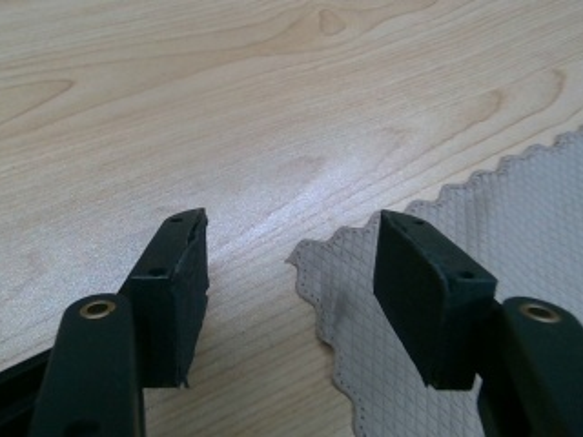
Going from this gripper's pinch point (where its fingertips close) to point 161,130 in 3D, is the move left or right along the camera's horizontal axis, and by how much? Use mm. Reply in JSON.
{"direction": "left", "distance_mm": 43}

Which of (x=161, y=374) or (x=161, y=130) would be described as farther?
(x=161, y=130)

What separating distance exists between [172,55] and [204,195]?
0.061 m

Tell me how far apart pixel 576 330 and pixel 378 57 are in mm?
129

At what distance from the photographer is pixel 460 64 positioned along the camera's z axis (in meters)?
0.169

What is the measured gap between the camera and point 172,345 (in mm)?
69

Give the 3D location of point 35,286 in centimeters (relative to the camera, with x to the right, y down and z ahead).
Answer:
(-7.2, 1.9, 10.4)

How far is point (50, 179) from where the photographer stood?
11.8 cm

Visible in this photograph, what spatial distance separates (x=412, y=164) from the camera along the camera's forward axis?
0.473ft

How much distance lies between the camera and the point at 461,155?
150 mm

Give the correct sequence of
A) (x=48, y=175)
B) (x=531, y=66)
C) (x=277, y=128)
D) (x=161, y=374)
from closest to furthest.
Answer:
(x=161, y=374)
(x=48, y=175)
(x=277, y=128)
(x=531, y=66)

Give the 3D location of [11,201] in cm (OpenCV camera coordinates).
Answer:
(-8.5, -0.5, 11.3)

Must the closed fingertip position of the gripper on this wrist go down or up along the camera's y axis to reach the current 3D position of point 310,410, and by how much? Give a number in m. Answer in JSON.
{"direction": "down", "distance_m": 0.043}

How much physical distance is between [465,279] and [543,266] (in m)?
0.083

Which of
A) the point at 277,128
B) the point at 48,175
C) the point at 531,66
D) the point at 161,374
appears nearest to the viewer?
the point at 161,374

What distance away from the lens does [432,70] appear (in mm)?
165

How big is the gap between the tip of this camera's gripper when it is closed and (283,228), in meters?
0.012

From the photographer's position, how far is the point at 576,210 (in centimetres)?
14.8

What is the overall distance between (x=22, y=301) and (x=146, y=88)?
0.082 meters

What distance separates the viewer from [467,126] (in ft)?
0.511

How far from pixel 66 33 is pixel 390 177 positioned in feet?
0.433

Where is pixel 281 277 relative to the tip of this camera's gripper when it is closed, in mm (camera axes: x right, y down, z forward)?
(-2, 10, 5)

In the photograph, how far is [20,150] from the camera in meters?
0.120

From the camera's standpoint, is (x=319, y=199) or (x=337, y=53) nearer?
(x=319, y=199)

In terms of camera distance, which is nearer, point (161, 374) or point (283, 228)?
point (161, 374)

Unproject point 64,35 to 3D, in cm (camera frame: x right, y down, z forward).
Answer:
(-8.6, -7.0, 14.2)
